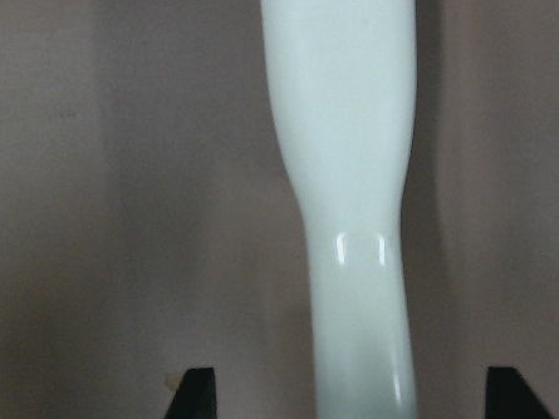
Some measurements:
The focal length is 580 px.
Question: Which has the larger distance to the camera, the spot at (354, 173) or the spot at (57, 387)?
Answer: The spot at (57, 387).

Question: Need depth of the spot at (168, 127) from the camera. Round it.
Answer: 20 centimeters.

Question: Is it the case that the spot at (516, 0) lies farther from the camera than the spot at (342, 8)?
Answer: Yes.

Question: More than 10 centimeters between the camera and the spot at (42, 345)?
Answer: Yes.

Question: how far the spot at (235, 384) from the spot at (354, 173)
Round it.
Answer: 11 centimeters.

